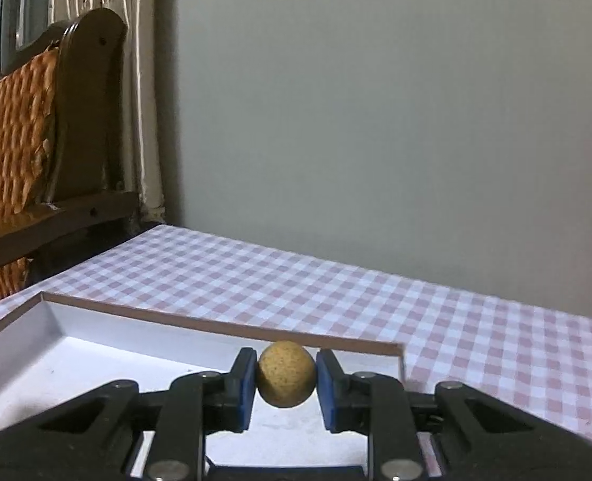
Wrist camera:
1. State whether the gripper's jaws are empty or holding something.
The jaws are closed around a small round object.
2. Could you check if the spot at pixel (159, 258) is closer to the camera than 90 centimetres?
yes
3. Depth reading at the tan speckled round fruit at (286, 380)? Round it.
12 centimetres
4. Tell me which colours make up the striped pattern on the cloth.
The cloth is checked rather than striped, in white and a muted pinkish purple.
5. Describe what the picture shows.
A black gripper with blue fingertips holds a round tan fruit-like object above a shallow white-lined box on a checked cloth, with a dark wooden chair, a curtain and a plain grey wall behind.
